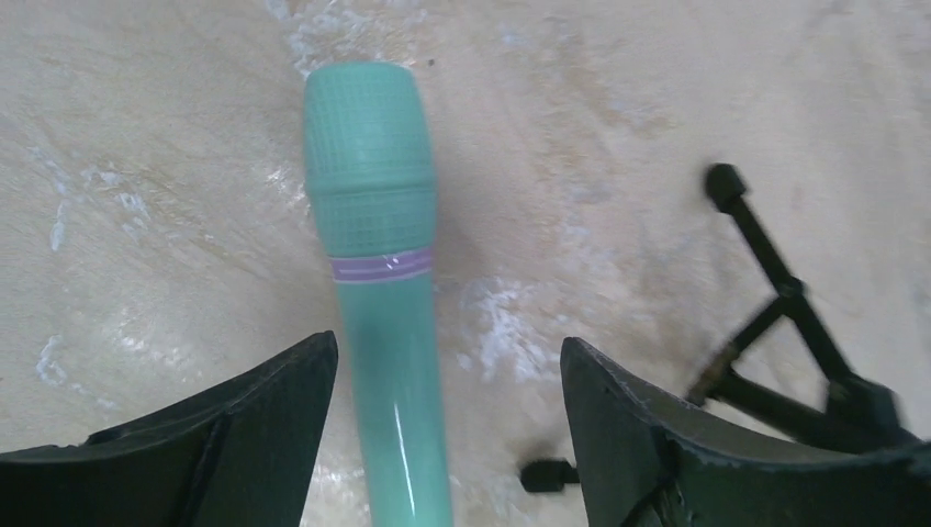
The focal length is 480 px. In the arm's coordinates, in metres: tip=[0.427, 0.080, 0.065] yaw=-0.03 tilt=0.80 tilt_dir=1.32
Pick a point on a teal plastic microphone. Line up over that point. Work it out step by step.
Teal plastic microphone: at (372, 220)
Where the gripper would land: (433, 325)
Gap right in the image ≈ -0.022 m
Gap up in the image ≈ 0.038 m
Image right, in the arm's axes = (cos(yaw), sin(yaw)) = (cos(-0.03), sin(-0.03)) = (1.000, -0.030)
Image up, in the arm's axes = (-sin(yaw), cos(yaw)) = (0.030, 1.000)
Move = gap right * image right + gap up * image up = -0.022 * (1.000, -0.030) + 0.038 * (0.030, 1.000) = (-0.021, 0.039) m
New position = tip + move = (0.427, 0.080) + (-0.021, 0.039) = (0.406, 0.119) m
Distance to move = sqrt((-0.021)^2 + 0.039^2) = 0.044 m
Lined up already (within 0.02 m)? 0.044 >= 0.02, so no
